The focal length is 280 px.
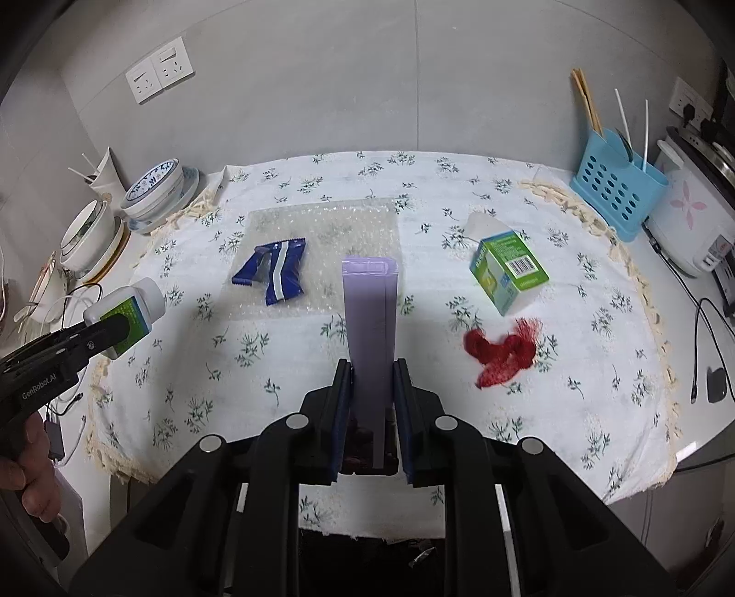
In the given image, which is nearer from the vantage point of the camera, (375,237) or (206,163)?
(375,237)

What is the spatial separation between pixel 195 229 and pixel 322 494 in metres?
0.445

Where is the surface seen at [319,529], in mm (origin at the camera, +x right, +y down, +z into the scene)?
(-50, 207, 190)

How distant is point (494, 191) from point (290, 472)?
45.2 cm

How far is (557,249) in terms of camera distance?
0.327 meters

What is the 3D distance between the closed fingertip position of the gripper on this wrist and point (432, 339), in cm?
16.3

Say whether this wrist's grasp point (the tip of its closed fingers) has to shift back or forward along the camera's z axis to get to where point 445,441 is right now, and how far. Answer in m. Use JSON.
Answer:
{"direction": "back", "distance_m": 0.060}

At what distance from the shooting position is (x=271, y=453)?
0.060 meters

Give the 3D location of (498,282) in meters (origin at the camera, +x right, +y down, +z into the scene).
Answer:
(0.128, -0.018, 0.274)

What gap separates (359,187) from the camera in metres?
0.419

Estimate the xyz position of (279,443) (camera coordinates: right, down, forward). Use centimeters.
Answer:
(-2.5, 3.8, 6.5)

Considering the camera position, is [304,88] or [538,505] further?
[304,88]

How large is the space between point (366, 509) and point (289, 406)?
0.125 m

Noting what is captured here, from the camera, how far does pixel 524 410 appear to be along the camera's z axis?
9.15 inches

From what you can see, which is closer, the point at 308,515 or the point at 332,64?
the point at 308,515

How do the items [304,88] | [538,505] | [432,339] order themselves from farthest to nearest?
[304,88] > [432,339] > [538,505]

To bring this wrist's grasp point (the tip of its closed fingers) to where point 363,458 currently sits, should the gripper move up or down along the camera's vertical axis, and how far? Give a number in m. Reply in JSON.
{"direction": "down", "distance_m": 0.034}

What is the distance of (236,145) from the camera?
0.454 meters

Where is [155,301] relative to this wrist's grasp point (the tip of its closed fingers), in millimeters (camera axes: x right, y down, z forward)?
(-170, -35, 41)

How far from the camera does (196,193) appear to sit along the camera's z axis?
18.77 inches

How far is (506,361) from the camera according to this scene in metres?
0.245

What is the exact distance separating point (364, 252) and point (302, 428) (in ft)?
0.949

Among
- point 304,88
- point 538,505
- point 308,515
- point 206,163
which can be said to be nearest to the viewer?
point 538,505

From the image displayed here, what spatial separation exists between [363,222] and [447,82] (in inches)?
10.75

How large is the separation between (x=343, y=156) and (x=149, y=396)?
49.1 cm

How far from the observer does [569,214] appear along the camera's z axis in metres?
0.366

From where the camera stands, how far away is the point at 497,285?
27.7cm
